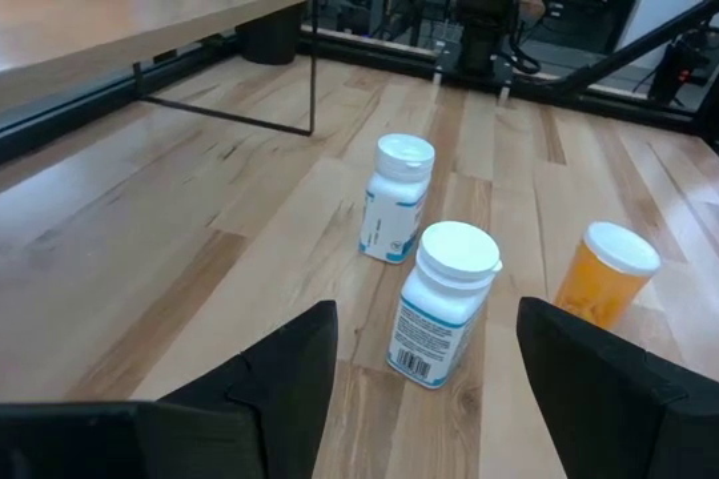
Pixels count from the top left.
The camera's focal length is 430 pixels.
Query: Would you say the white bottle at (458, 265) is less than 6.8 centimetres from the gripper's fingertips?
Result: No
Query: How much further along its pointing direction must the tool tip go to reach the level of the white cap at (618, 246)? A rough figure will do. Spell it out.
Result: Fourteen centimetres
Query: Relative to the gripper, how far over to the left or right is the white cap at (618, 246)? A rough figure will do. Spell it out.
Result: Right by thirteen centimetres
